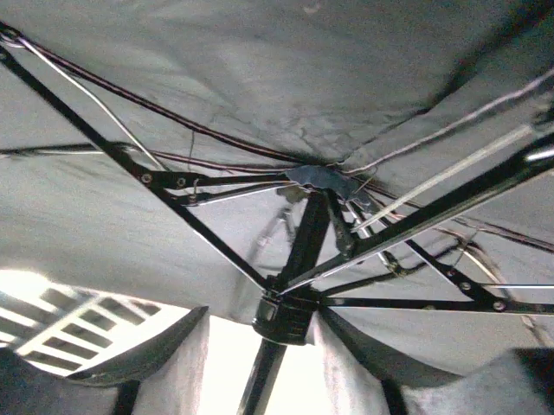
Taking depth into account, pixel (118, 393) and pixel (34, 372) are 15 millimeters apart.
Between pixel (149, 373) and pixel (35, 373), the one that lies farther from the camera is pixel (149, 373).
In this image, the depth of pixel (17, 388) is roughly 33 millimeters.
